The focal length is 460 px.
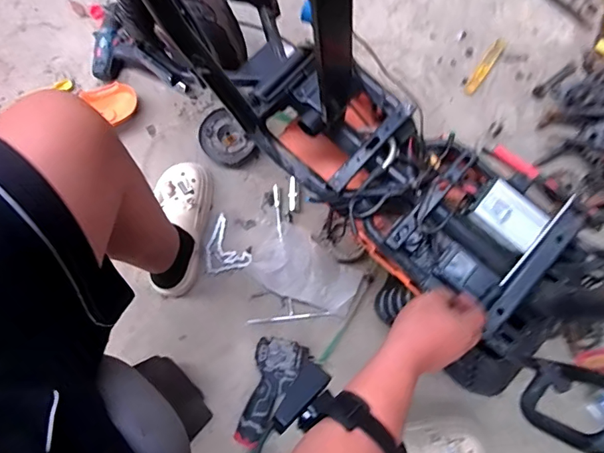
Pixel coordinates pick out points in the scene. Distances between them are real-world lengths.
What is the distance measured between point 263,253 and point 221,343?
0.22 meters

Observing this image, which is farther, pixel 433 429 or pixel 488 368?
pixel 433 429

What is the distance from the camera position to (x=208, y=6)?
2.502 ft

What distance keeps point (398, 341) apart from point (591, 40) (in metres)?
1.04

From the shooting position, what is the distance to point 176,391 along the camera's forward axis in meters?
0.84

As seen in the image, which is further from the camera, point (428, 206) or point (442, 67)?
point (442, 67)

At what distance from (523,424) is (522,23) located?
0.92 metres

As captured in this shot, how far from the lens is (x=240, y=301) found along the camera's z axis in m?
1.00

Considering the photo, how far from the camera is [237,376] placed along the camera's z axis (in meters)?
0.98

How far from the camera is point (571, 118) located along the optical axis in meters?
1.04

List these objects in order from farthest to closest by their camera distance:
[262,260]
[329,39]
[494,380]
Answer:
1. [262,260]
2. [494,380]
3. [329,39]

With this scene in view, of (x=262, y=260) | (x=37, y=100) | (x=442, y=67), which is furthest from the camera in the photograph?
(x=442, y=67)

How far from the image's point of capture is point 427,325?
503 millimetres

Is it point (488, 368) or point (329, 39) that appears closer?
point (329, 39)

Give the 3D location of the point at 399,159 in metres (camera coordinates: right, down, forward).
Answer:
(0.160, -0.111, 0.757)

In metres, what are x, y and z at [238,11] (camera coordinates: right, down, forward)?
(-0.123, -0.420, 0.900)

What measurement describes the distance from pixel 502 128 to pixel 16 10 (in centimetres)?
123.9

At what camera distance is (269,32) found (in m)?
0.82

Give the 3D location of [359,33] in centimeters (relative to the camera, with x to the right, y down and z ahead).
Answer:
(14.1, -47.5, 113.4)

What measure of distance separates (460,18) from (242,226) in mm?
742

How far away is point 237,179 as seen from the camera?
1051 millimetres

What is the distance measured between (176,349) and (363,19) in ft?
2.98

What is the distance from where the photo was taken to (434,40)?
1.12 m
